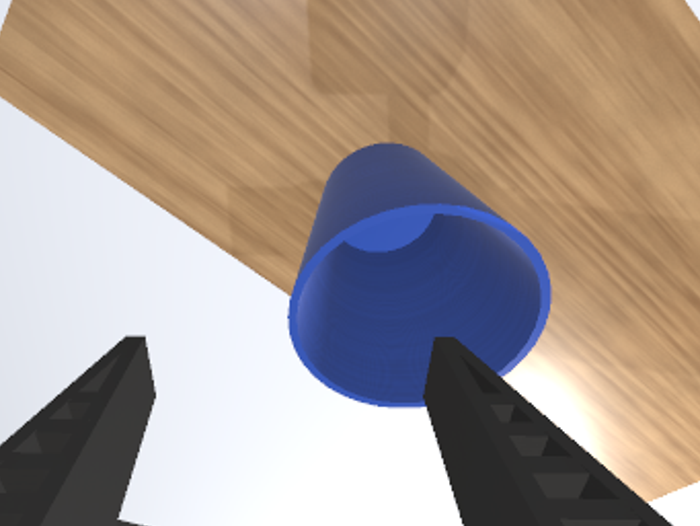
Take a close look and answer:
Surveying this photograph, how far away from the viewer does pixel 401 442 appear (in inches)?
13.50

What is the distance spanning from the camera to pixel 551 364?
1.015ft

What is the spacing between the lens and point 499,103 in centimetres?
22.4

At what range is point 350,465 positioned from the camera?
0.354 metres

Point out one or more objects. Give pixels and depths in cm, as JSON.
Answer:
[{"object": "cup", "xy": [409, 278], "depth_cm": 23.4}]

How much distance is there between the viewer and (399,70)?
0.213m

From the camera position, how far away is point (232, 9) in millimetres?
194

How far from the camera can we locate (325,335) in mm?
186

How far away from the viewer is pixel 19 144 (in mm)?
212
